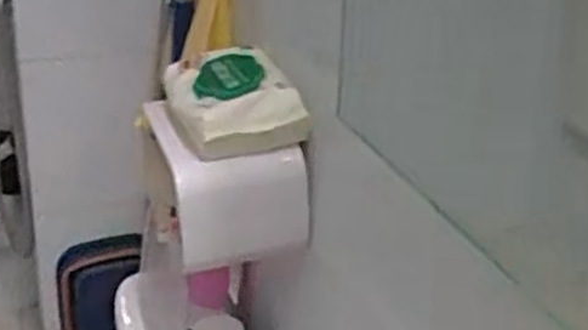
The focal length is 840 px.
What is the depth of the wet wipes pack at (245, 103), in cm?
88.5
